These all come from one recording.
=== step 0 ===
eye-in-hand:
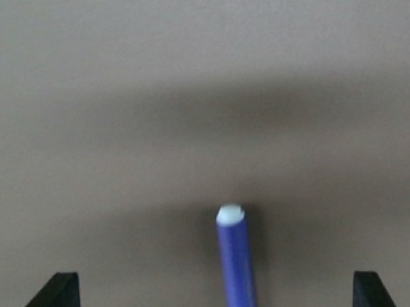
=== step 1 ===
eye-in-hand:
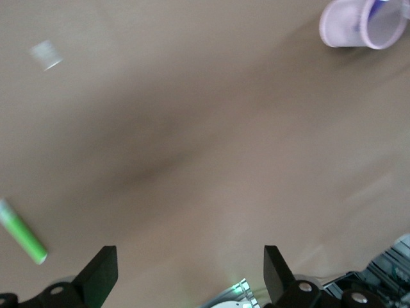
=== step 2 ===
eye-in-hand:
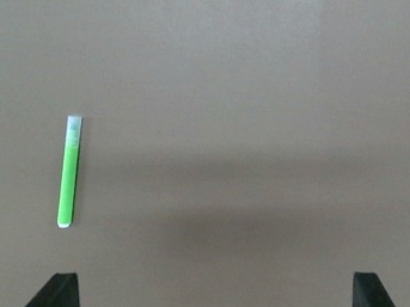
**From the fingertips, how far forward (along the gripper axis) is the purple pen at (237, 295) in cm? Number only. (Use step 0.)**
8.3

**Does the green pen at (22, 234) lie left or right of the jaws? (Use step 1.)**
left

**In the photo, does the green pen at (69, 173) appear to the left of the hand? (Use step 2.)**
yes

